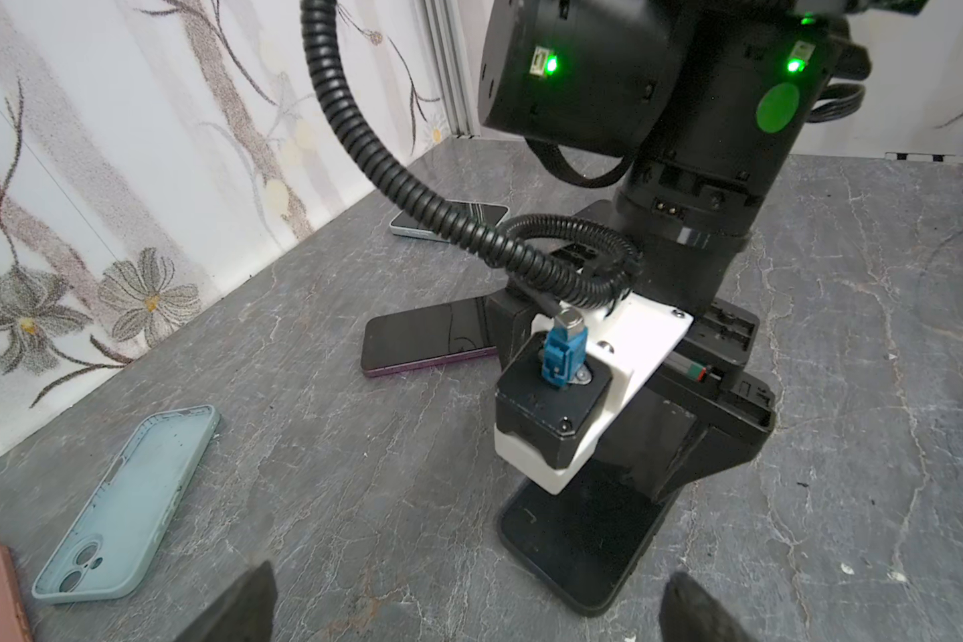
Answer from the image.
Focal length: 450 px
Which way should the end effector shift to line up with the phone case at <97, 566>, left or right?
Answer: left
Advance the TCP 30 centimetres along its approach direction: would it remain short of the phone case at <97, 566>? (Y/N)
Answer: N
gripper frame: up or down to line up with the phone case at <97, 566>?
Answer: down
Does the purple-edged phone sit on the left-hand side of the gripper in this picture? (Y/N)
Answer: Y
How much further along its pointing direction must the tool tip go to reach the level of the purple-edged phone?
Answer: around 30 centimetres
